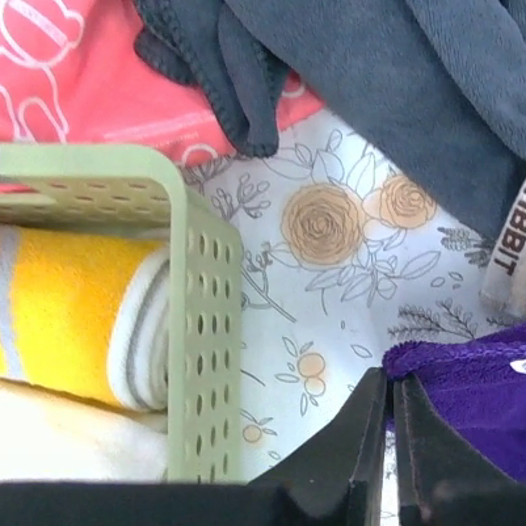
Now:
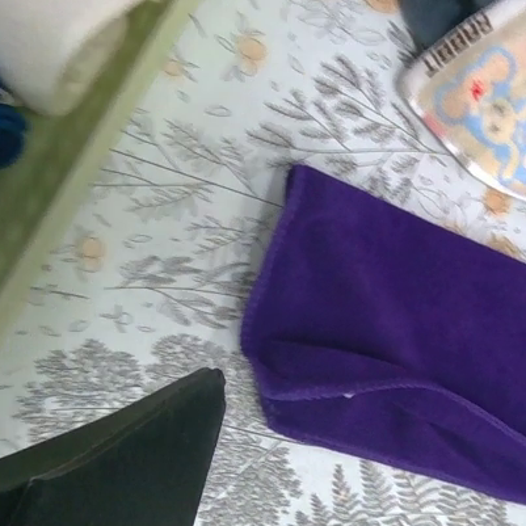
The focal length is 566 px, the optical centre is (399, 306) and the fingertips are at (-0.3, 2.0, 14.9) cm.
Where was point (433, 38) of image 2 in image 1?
[494, 225]
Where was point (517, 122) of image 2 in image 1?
out of view
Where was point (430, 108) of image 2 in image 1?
out of view
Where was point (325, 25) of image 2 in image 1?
[369, 286]
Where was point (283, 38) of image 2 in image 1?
[335, 333]
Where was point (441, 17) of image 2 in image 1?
[491, 191]
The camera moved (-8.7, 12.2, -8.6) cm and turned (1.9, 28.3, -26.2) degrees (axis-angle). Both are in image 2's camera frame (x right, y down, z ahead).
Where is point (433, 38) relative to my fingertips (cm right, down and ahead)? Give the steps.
Match in image 1: (494, 225)
Lens distortion: small
Without the rotation = (494, 225) rotated by (-1.9, -28.3, 26.2) degrees = (240, 228)
Parallax in x = 240 - 433 = -193 px
Pixels from centre = 240 - 399 = -159 px
Depth = (focal length * move right - pixels from centre * move ahead) / parallax = (566 * (-8.7) - (-159) * (-8.6)) / (-193) = (-4924.2 - 1367.4) / (-193) = -6291.6 / (-193) = 32.6 cm
Right of the camera: about 1.9 cm
Down from the camera: about -15.6 cm
Offset = (right, down, depth) - fingertips = (1.9, -15.6, 32.6) - (-0.3, 2.0, 14.9) = (2.2, -17.6, 17.7) cm
Between the fingers? no
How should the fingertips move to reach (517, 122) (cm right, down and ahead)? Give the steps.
Match in image 1: out of view, so can't triangulate
Depth: about 34.9 cm
Right of the camera = (x - centre x) * depth / focal length = (517 - 399) * 34.9 / 566 = 7.3 cm
Down from the camera = (y - centre y) * depth / focal length = (122 - 306) * 34.9 / 566 = -11.3 cm
Offset = (right, down, depth) - fingertips = (7.3, -11.3, 34.9) - (-0.3, 2.0, 14.9) = (7.6, -13.3, 20.0) cm
Between the fingers? no
